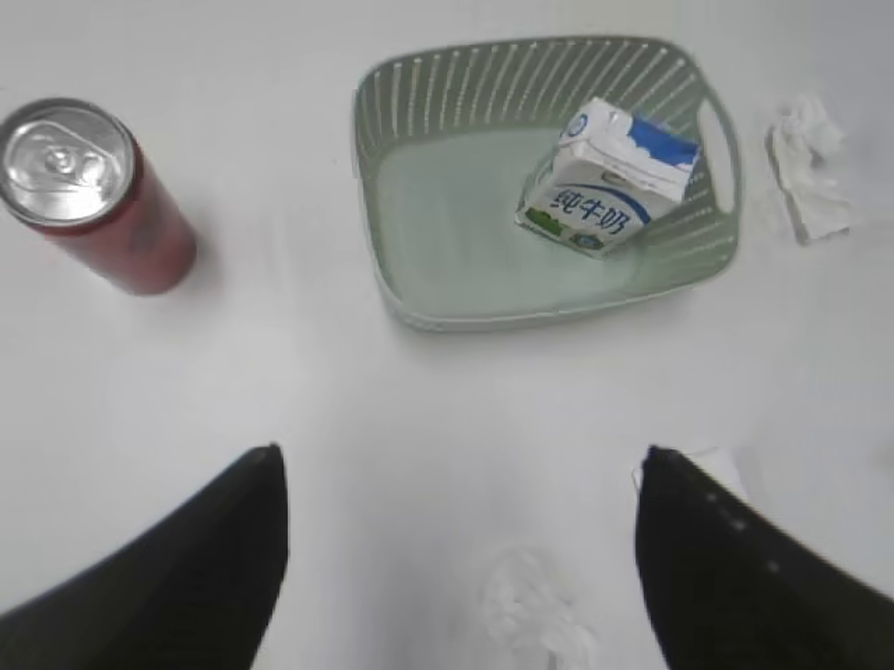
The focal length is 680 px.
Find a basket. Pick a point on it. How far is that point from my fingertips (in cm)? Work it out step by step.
Where the fingertips would meet: pixel (463, 501), depth ≈ 12.0 cm
Basket: pixel (433, 267), depth ≈ 44.6 cm
Ahead = object depth - fingertip depth = 44.6 - 12.0 = 32.6 cm
Right of the fingertips ≈ -1.3 cm
Down from the fingertips ≈ -6.4 cm
Total distance = sqrt(ahead^2 + right^2 + down^2) = sqrt(32.6^2 + (-1.3)^2 + (-6.4)^2) = 33.2 cm
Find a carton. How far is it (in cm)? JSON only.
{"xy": [605, 179], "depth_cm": 35.9}
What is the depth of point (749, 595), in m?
0.079
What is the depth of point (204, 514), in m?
0.092
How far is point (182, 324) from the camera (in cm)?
41.8
